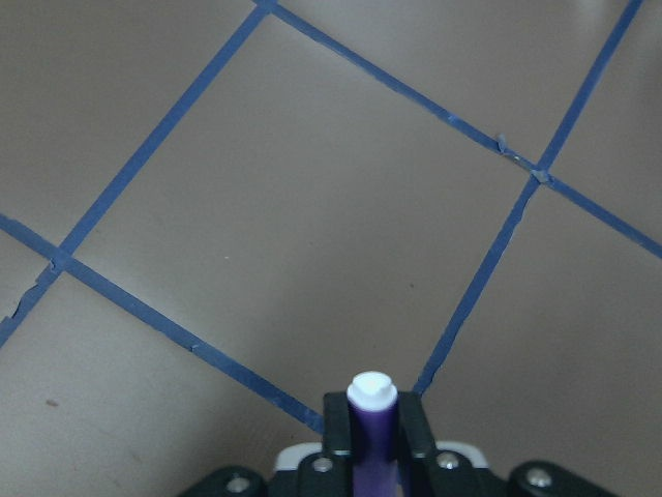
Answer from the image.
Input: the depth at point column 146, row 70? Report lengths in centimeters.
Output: 34.5
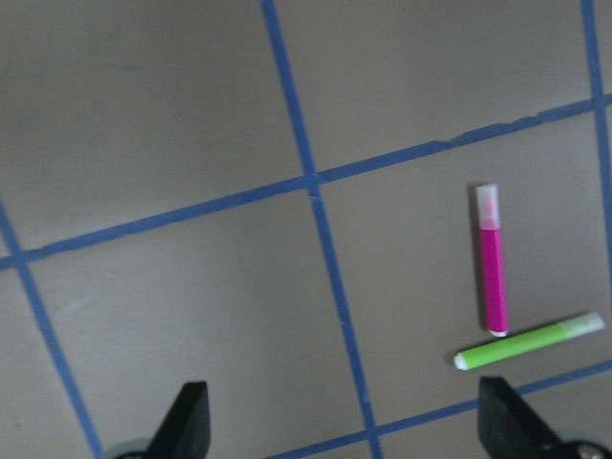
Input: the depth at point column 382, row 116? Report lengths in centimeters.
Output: 34.5
